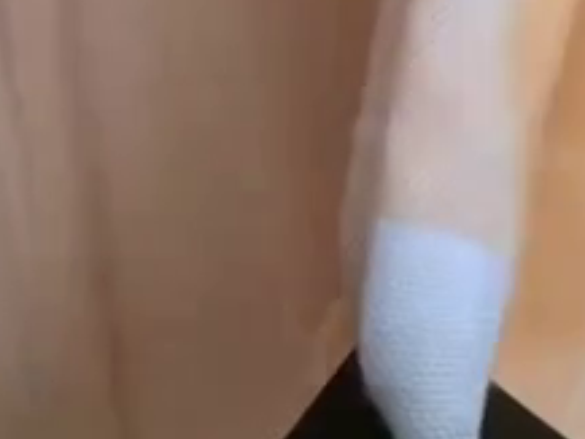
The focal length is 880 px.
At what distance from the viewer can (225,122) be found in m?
0.156

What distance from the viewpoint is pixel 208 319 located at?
0.494ft

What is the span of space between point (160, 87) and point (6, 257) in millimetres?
39

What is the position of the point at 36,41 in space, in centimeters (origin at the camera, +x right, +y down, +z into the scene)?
(-4.1, -2.9, 14.2)

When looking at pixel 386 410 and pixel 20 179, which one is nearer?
pixel 386 410

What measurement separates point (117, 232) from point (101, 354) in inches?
0.78

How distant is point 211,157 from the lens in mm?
154

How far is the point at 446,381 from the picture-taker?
0.090 metres

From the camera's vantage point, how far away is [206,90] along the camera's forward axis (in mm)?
155

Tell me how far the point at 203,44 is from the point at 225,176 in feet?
0.078

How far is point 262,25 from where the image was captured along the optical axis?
0.162 meters

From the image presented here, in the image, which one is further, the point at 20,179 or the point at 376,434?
the point at 20,179

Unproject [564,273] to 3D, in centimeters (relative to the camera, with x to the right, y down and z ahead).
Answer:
(4.3, 0.9, 13.6)

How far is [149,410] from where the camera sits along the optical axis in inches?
5.68

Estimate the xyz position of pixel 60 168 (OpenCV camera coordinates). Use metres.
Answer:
(-0.037, -0.008, 0.142)

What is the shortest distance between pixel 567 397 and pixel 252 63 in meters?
0.080

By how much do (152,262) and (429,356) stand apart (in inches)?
2.79

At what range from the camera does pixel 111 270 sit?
144 millimetres

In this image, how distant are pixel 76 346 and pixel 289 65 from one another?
6.4 cm

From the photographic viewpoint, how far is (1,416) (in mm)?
134
